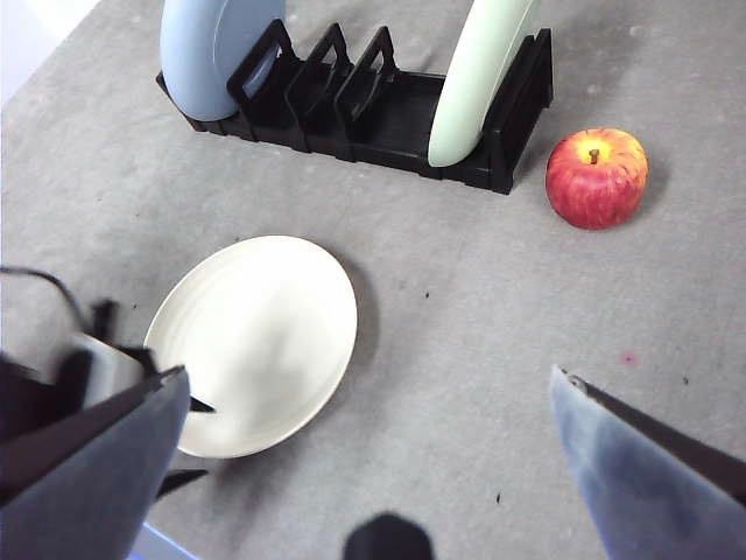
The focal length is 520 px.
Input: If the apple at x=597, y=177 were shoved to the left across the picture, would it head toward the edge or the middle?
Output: the middle
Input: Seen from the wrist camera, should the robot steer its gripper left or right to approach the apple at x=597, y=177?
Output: right
